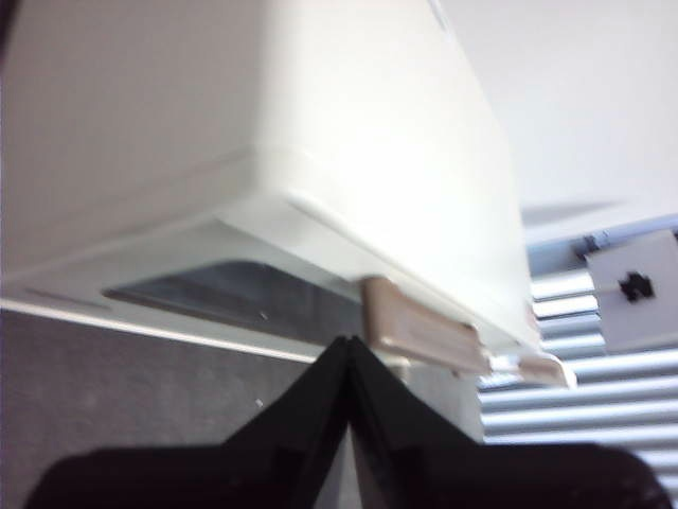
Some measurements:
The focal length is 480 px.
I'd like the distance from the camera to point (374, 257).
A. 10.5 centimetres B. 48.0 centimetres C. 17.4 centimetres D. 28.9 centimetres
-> C
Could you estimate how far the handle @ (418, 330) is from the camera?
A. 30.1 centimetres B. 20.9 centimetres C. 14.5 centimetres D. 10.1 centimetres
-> B
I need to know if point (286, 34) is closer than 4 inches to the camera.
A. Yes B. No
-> B
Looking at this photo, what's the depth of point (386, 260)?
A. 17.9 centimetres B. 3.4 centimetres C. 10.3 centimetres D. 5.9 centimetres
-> A
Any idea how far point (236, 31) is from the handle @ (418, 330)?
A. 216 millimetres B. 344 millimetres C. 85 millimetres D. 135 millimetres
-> D
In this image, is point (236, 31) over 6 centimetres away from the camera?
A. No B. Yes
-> B
